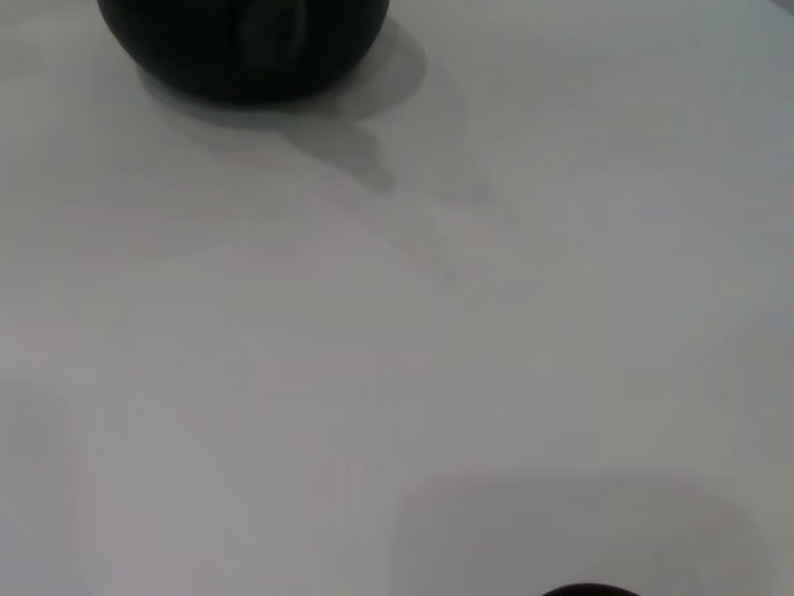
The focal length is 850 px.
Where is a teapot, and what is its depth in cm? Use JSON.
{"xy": [242, 6], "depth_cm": 33.2}
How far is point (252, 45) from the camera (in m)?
0.336
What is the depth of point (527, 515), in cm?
24.2
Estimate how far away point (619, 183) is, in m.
0.362
